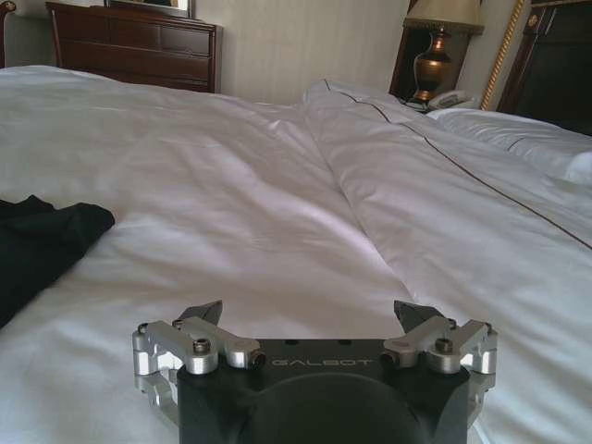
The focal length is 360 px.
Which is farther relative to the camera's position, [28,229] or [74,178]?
[74,178]

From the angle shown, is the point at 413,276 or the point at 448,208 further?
the point at 448,208

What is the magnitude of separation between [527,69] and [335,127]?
128.6 centimetres

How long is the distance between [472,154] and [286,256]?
1.219 ft

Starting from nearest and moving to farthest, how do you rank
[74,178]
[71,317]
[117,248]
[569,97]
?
[71,317] → [117,248] → [74,178] → [569,97]

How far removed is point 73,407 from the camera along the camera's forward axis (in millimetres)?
232

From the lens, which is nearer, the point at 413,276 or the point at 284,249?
the point at 413,276

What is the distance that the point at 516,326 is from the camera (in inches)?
11.43

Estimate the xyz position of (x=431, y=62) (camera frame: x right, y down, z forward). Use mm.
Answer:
(793, -925, 2045)

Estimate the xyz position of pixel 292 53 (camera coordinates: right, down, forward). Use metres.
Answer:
(0.008, -1.513, 3.174)

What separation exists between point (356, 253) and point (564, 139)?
1.089m

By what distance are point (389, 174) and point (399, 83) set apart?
3068mm

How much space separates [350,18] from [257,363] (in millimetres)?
3513

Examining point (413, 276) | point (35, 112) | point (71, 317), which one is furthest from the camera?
point (35, 112)

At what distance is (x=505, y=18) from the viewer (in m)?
1.817

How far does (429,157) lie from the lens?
1.778ft

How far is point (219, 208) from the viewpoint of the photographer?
0.534 metres

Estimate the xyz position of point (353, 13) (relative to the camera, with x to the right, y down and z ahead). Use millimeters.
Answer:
(528, -1807, 3069)

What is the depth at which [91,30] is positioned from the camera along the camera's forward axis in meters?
2.579

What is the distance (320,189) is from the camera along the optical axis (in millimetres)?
633

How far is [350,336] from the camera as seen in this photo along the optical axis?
1.065ft

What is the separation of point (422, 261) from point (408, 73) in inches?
125.08

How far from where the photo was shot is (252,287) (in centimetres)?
38.5
